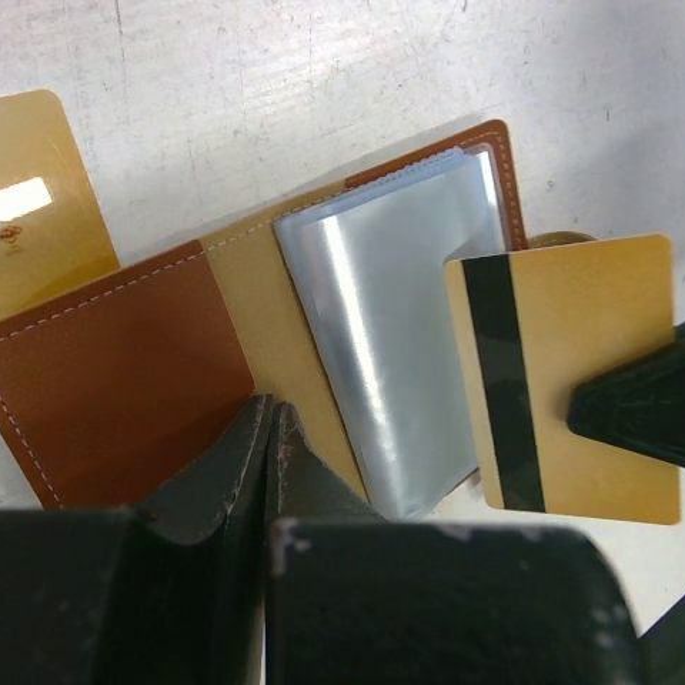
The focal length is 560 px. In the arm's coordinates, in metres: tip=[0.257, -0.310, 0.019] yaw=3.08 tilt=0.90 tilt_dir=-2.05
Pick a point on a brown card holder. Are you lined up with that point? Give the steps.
Brown card holder: at (112, 381)
Going straight down, the gripper lands at: (263, 409)
Offset right in the picture ≈ -0.041 m
Offset up in the picture ≈ 0.011 m
Picture right, in the arm's axes = (cos(yaw), sin(yaw)) = (cos(3.08), sin(3.08)) = (-0.998, 0.062)
Picture up, in the arm's axes = (-sin(yaw), cos(yaw)) = (-0.062, -0.998)
Move = offset right × picture right + offset up × picture up = -0.041 × (-0.998, 0.062) + 0.011 × (-0.062, -0.998) = (0.040, -0.014) m
New position = tip + move = (0.257, -0.310) + (0.040, -0.014) = (0.297, -0.324) m
Distance to move = √(0.040² + (-0.014)²) = 0.042 m
Lined up (within 0.02 m)? 0.042 ≥ 0.02, so no
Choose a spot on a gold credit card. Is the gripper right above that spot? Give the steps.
Gold credit card: at (545, 320)
Going straight down, the gripper lands at: (263, 409)
Offset right in the picture ≈ 0.065 m
Offset up in the picture ≈ 0.025 m
Picture right, in the arm's axes = (cos(yaw), sin(yaw)) = (cos(3.08), sin(3.08)) = (-0.998, 0.062)
Picture up, in the arm's axes = (-sin(yaw), cos(yaw)) = (-0.062, -0.998)
Move = offset right × picture right + offset up × picture up = 0.065 × (-0.998, 0.062) + 0.025 × (-0.062, -0.998) = (-0.066, -0.021) m
New position = tip + move = (0.257, -0.310) + (-0.066, -0.021) = (0.191, -0.331) m
Distance to move = √((-0.066)² + (-0.021)²) = 0.069 m
Lined up (within 0.02 m)? 0.069 ≥ 0.02, so no
